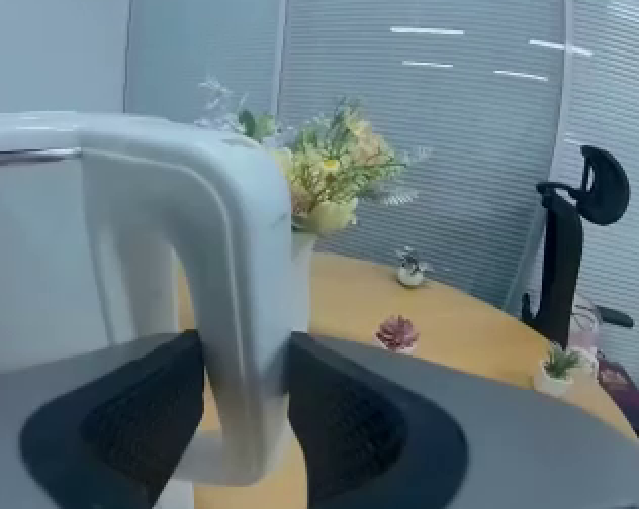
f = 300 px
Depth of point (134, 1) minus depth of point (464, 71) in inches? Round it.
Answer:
10
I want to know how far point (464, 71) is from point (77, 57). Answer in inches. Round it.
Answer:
78
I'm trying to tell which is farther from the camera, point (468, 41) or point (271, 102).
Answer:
point (271, 102)
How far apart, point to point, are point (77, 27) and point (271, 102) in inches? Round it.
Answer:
52
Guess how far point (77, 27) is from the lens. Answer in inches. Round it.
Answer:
42
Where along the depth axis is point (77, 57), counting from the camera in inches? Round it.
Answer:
46
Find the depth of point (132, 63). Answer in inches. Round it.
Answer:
53
